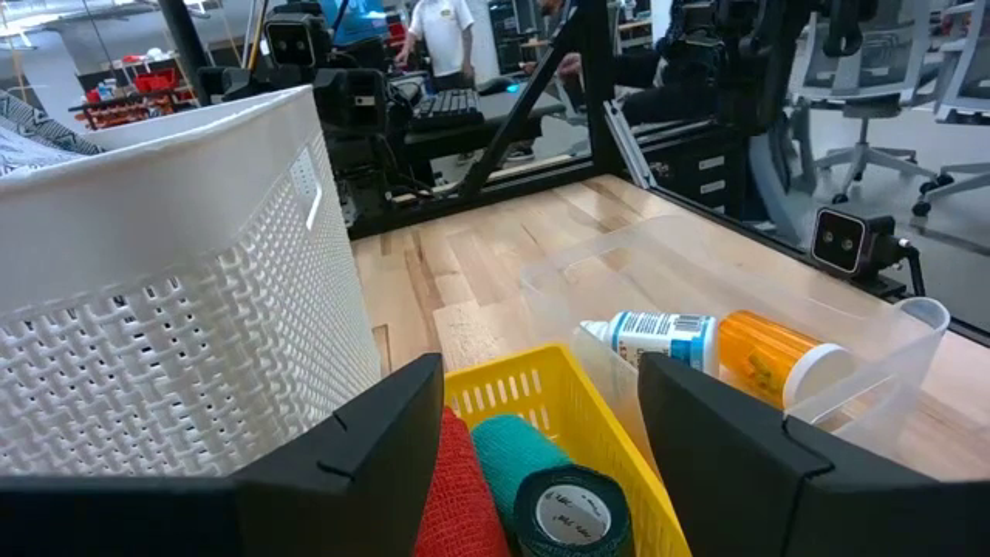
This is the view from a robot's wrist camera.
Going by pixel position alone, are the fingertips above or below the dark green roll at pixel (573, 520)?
above
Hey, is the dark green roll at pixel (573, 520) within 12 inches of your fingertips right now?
yes
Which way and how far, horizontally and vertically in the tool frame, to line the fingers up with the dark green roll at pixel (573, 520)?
right: 0.8 inches, down: 4.2 inches
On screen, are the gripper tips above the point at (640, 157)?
no
